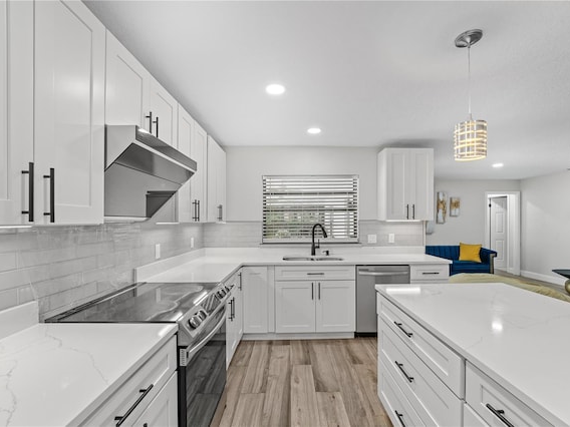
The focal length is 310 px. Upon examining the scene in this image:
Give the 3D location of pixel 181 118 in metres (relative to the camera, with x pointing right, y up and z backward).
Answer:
(-0.81, 0.74, -2.47)

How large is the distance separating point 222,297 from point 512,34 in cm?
245

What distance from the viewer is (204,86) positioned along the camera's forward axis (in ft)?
7.99

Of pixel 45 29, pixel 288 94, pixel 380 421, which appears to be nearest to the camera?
pixel 45 29

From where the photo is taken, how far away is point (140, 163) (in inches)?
68.5

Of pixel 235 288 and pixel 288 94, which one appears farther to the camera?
pixel 235 288

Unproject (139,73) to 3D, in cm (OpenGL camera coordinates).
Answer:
(-82, 80, -180)

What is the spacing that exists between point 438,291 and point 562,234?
6.82 m

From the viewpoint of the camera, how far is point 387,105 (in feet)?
9.24

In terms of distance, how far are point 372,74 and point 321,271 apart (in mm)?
2202

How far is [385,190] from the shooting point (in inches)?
156

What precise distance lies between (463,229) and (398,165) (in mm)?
5060

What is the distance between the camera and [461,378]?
3.74ft

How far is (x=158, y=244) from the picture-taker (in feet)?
9.40

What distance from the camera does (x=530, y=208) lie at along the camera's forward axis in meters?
7.45

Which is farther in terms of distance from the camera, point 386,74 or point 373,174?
point 373,174

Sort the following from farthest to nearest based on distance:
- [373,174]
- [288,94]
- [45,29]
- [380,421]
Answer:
[373,174] > [288,94] > [380,421] > [45,29]

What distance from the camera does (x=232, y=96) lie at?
8.61 ft

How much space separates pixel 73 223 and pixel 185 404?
976mm

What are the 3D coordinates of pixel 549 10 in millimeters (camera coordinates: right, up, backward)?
(1316, 1011, -1507)

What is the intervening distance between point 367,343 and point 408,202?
181 centimetres

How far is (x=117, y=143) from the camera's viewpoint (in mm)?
1475

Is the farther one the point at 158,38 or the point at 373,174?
the point at 373,174
